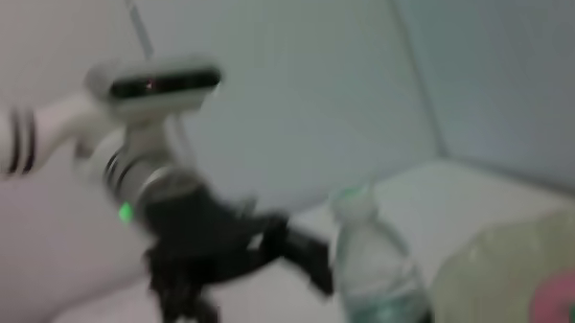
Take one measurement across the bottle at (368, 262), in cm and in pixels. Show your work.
Physical span ~ 5.3 cm
Endpoints: (334, 275), (408, 249)
Span in pixels = sqrt((408 - 334)**2 + (275 - 249)**2) = 78 px
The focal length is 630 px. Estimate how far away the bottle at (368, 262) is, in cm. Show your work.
Distance from the camera = focal length * physical span / span in pixels = 630 * 5.3 / 78 = 42.8 cm
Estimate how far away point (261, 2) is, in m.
0.880
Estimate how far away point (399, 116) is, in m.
0.972
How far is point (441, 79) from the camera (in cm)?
92.3
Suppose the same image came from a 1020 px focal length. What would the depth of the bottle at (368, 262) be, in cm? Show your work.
Distance from the camera = focal length * physical span / span in pixels = 1020 * 5.3 / 78 = 69.3 cm
